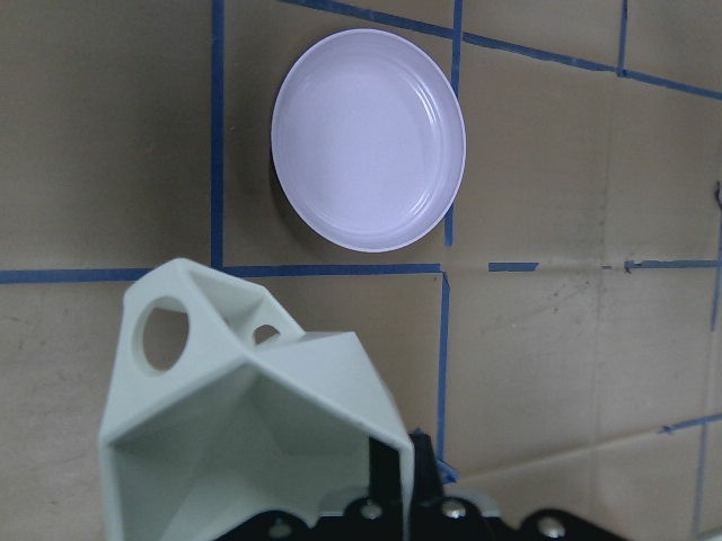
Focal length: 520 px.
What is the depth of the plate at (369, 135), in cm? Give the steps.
True span ≈ 19.9 cm
Edges: (368, 29), (368, 250)
Span in pixels = 250 − 29 = 221 px
Distance from the camera = focal length × true span / span in pixels = 520 × 19.9 / 221 = 46.8 cm
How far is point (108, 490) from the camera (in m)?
0.134
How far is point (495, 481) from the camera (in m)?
0.619
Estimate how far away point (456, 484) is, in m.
0.594
